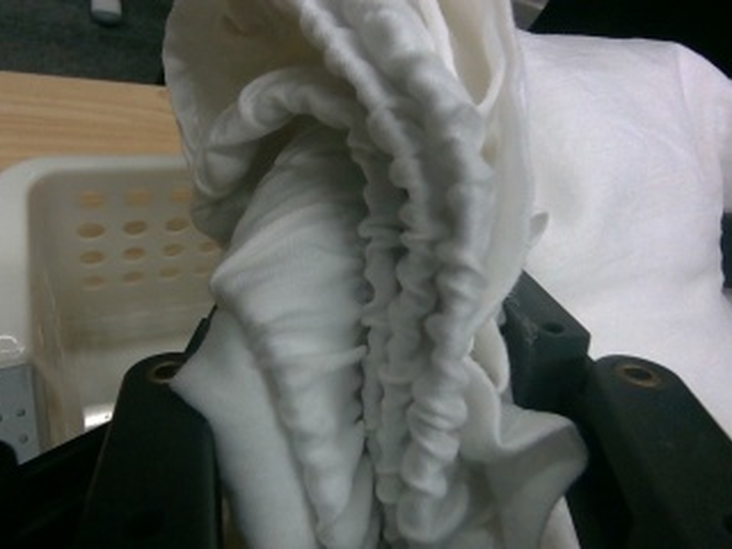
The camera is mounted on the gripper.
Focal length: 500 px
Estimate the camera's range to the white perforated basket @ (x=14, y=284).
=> 12.0 cm, roughly.
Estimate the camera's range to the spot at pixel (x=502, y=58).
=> 6.6 cm, roughly.
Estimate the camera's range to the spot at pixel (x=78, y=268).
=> 17.9 cm, roughly.
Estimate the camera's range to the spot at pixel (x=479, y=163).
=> 6.1 cm, roughly.
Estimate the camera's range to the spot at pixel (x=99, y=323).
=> 20.0 cm, roughly.
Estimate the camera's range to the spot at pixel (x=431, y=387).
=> 6.8 cm, roughly.
